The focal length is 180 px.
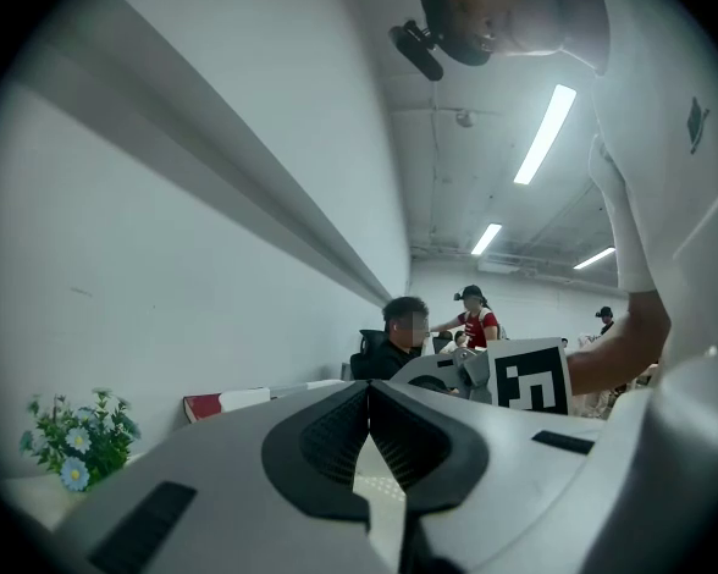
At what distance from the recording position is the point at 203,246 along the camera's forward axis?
1.361 feet

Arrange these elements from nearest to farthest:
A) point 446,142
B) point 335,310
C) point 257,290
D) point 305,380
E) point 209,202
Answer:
point 209,202, point 257,290, point 305,380, point 335,310, point 446,142

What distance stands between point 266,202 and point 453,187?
2816 millimetres

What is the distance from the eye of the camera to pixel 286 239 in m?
0.722

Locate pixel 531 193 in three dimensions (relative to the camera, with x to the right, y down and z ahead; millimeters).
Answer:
(2602, -1441, 1966)

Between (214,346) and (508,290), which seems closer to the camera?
(214,346)

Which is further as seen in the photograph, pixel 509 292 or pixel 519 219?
pixel 509 292

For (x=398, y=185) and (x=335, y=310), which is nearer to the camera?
(x=335, y=310)

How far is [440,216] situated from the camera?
3160 millimetres

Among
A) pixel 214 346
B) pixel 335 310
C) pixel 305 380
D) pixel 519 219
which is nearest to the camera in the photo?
pixel 214 346

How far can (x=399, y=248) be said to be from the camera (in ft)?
8.654

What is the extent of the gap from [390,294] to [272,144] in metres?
1.955

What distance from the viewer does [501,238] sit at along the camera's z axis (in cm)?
328.6

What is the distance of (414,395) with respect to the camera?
82 mm

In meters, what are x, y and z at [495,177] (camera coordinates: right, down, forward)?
(1.894, -1.555, 1.992)

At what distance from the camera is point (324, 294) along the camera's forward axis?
3.480ft

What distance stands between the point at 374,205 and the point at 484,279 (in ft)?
13.460

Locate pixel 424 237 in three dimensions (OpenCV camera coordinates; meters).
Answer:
(1.435, -1.100, 3.849)

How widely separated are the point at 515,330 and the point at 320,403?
516.3cm

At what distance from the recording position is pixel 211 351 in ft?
1.496

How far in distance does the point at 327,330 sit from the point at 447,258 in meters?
4.288

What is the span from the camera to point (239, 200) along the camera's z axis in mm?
497

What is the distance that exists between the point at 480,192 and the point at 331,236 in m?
2.772
